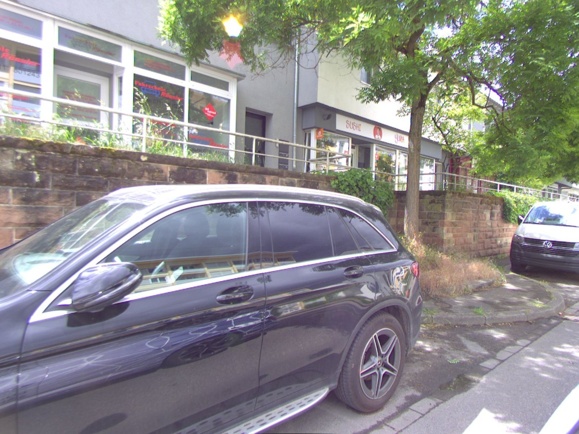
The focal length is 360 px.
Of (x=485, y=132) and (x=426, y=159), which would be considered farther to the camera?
(x=426, y=159)

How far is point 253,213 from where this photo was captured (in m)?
2.19

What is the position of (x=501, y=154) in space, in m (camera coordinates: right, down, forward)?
(3.08, -0.87, 5.15)

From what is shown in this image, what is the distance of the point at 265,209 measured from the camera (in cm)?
231

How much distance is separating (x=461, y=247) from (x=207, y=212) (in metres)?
8.50

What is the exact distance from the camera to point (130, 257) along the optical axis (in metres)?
3.09

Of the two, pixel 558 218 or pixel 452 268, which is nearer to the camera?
pixel 452 268

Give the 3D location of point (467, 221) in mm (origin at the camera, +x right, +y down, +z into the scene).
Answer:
(4790, 102, 9591)

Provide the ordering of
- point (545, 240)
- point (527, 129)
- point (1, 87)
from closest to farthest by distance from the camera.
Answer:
point (1, 87) < point (527, 129) < point (545, 240)

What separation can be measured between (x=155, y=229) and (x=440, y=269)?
5848 millimetres

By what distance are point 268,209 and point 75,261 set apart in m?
1.55

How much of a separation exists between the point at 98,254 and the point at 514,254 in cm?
983

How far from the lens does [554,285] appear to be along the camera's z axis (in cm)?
709

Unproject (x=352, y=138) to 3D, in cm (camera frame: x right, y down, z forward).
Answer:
(231, -276, 1302)

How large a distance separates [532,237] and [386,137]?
641cm

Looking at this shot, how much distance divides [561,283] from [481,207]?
112 inches

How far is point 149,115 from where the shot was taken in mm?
4262

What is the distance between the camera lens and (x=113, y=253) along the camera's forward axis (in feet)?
9.92

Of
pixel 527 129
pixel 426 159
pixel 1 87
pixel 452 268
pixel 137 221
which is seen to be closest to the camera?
pixel 137 221

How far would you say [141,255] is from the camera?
3.18m

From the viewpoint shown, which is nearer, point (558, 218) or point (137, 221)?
point (137, 221)

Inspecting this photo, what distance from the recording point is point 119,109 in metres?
4.12

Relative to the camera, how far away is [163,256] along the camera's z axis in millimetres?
3221
